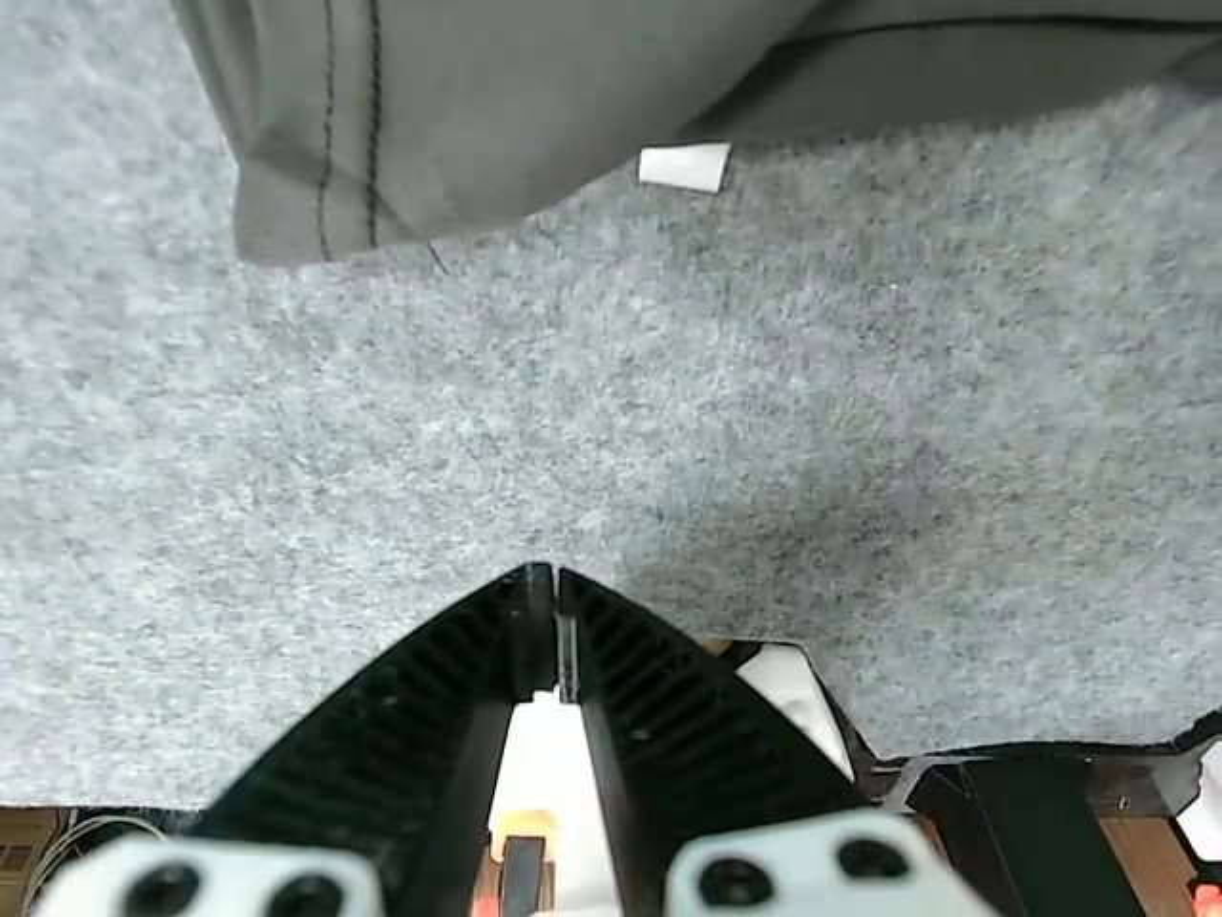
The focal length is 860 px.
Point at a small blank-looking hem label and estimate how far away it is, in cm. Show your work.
Pixel: (682, 167)
Edges: (638, 168), (726, 168)
Span in pixels = 726 - 638 = 88 px
Real span: about 1.5 cm
Distance from the camera = focal length * real span / span in pixels = 860 * 1.5 / 88 = 14.7 cm
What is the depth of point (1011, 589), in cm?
21.9
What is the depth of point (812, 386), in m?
0.178
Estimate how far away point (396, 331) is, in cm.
16.6
